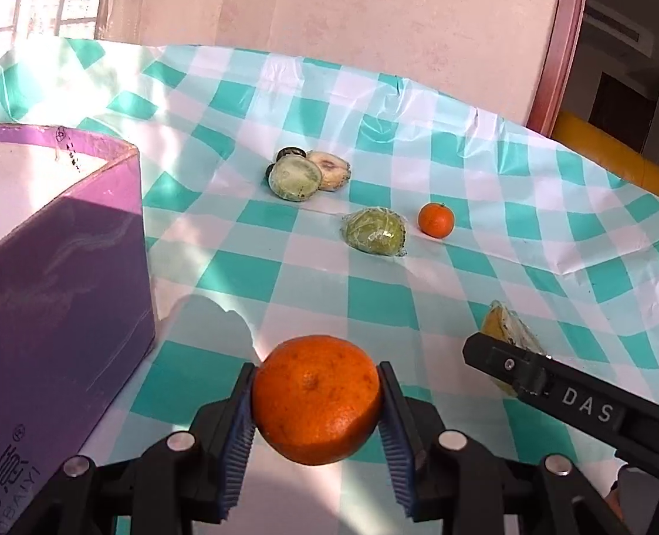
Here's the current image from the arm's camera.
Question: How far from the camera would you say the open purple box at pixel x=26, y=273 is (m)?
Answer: The camera is 0.083 m from the open purple box at pixel x=26, y=273.

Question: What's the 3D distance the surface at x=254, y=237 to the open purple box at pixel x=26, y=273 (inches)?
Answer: It's about 9.9 in.

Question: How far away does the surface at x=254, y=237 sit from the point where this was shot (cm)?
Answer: About 33.3 cm.

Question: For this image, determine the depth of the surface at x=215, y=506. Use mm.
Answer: Looks like 58 mm.

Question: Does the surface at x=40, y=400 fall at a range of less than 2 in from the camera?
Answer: Nope

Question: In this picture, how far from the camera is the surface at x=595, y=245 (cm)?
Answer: Roughly 41.7 cm from the viewpoint.

